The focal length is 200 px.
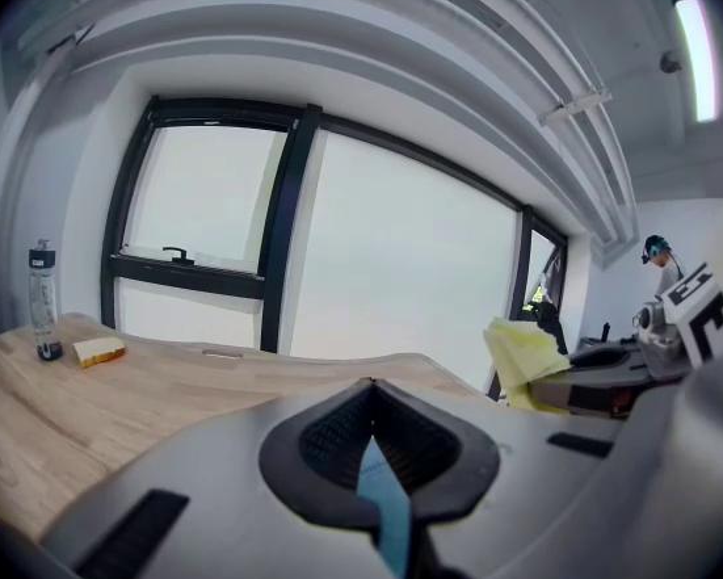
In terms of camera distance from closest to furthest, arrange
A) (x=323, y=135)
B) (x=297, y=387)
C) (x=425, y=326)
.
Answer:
(x=297, y=387), (x=323, y=135), (x=425, y=326)

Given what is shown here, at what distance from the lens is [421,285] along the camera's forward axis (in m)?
1.101

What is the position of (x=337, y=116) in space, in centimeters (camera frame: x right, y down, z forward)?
(-12.5, -86.4, 79.2)

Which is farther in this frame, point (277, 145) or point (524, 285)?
point (524, 285)

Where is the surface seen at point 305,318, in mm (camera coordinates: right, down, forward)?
(-274, 141, 945)

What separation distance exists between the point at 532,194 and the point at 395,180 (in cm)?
102.7

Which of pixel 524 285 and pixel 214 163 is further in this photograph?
pixel 524 285

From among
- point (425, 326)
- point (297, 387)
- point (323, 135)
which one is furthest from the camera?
point (425, 326)

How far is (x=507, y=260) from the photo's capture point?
4.262 feet

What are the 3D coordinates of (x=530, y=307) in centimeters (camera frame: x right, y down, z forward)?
(128.1, 15.1, 122.5)

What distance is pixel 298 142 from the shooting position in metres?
0.733

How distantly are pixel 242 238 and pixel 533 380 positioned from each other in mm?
1017

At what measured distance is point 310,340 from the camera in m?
0.965

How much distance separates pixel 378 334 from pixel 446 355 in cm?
53.7

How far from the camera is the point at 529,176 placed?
86.8 centimetres

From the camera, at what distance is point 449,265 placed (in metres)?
1.143

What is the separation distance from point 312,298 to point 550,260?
2387mm

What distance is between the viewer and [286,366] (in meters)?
0.496

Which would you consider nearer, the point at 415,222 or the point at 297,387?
the point at 297,387

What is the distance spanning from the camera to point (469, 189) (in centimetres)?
112.6

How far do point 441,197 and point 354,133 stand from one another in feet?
2.023

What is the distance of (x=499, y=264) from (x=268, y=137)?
5.406 ft

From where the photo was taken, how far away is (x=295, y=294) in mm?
918
